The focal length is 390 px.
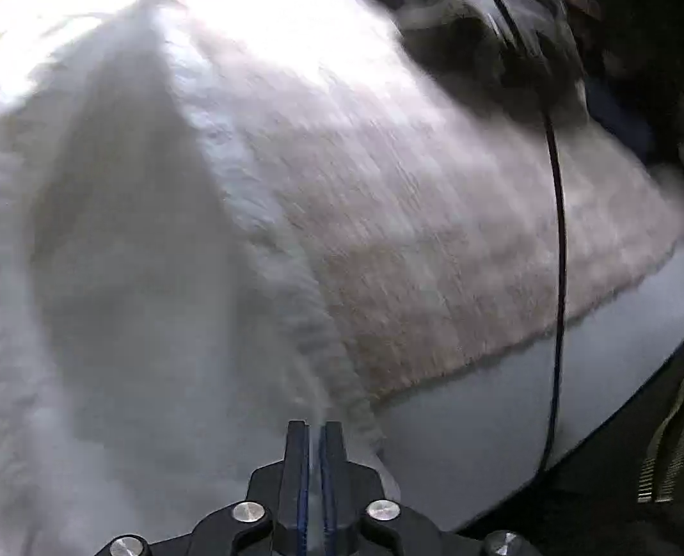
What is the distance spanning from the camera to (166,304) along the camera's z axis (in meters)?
0.139

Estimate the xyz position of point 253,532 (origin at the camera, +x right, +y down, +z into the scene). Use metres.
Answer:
(-0.017, 0.050, 0.065)

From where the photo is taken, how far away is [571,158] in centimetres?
24.1

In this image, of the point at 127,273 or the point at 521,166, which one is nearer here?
the point at 127,273

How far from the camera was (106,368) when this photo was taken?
0.409 feet

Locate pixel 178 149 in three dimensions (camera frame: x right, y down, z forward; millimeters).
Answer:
(-74, -62, 166)

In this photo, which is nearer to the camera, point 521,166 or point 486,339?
point 486,339

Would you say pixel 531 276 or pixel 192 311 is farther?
pixel 531 276

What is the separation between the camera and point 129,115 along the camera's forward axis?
6.58 inches

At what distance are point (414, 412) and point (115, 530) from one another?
12.0 cm

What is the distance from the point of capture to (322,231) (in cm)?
16.7

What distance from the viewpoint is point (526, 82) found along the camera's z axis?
25.8cm

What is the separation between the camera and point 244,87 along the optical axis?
19.6 cm

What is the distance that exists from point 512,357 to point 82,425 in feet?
0.590

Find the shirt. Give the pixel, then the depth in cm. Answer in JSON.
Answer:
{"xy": [114, 280], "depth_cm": 13.9}

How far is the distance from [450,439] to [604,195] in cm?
21.5

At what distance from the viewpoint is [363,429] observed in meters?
0.138

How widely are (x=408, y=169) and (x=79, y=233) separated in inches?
6.19

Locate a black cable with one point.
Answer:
[561, 280]
